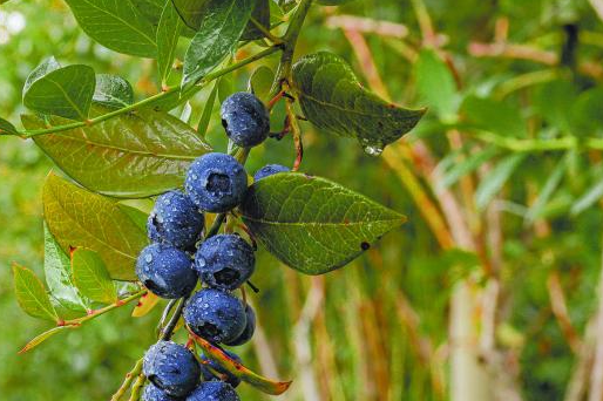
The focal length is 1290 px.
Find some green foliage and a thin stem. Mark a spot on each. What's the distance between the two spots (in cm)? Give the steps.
Green foliage: pixel (313, 221), depth ≈ 30.7 cm
Thin stem: pixel (141, 102), depth ≈ 32.9 cm
Offset in the image plane ≈ 5.1 cm
Depth offset = 32.9 − 30.7 = 2.2 cm
Distance = √(offset in the image plane² + depth offset²) = √(5.1² + 2.2²) = 5.6 cm
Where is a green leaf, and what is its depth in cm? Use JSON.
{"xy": [124, 154], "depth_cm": 34.5}
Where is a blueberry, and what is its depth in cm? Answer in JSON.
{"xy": [216, 182], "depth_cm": 31.5}
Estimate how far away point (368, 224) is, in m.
0.298
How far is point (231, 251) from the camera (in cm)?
31.5
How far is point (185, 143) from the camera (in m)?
0.342
